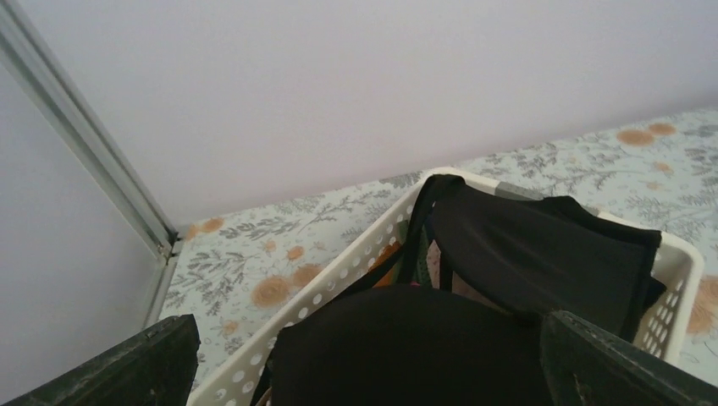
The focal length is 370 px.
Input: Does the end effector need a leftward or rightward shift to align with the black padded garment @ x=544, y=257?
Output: Right.
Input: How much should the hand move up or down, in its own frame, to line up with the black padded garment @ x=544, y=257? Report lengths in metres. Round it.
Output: Down 0.05 m.
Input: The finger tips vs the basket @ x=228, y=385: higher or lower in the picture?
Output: Higher.
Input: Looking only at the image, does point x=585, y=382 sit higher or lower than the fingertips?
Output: Lower.
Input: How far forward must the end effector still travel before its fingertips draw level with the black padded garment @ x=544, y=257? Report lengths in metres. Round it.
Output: Around 0.12 m.
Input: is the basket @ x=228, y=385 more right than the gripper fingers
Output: No.
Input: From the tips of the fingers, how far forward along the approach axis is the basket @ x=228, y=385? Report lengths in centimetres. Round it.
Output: Around 9 cm.
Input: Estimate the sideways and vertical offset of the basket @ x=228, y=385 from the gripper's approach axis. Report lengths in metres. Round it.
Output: Left 0.09 m, down 0.14 m.
